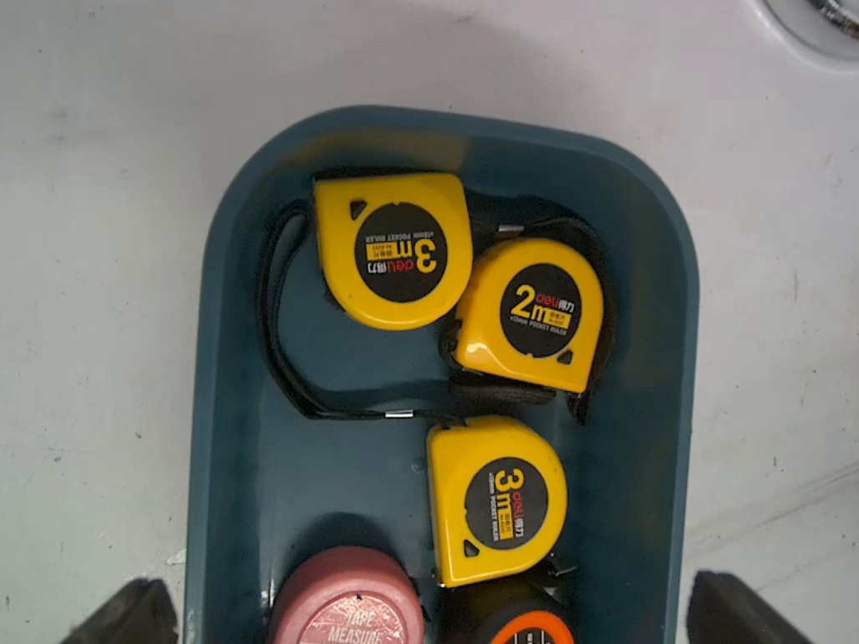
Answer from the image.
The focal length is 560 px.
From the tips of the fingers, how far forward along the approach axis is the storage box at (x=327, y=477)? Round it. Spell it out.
four inches
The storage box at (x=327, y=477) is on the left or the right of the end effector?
left
